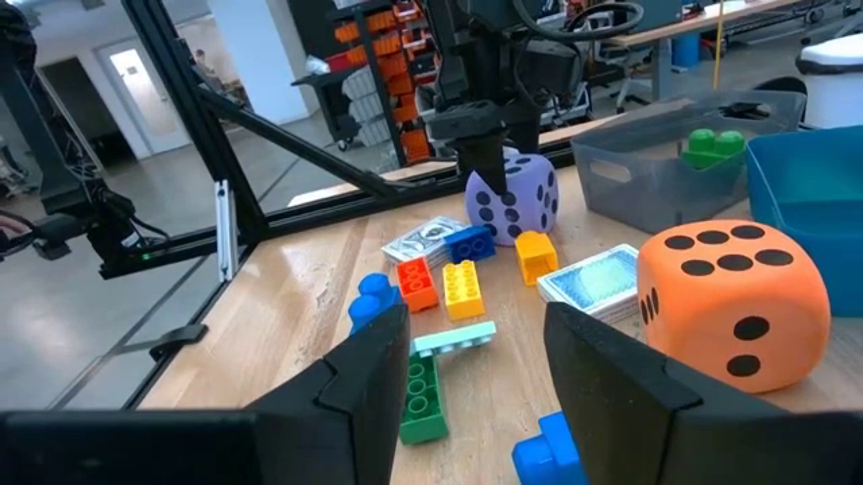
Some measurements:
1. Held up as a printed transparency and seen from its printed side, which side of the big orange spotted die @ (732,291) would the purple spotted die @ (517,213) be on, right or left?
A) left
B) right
A
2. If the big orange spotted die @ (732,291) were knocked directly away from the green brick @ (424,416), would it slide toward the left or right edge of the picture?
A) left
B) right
B
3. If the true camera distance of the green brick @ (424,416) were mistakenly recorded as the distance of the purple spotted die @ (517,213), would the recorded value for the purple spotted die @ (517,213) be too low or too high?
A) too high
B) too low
B
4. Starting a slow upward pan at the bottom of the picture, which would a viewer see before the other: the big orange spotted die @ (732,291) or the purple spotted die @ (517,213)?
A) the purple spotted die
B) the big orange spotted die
B
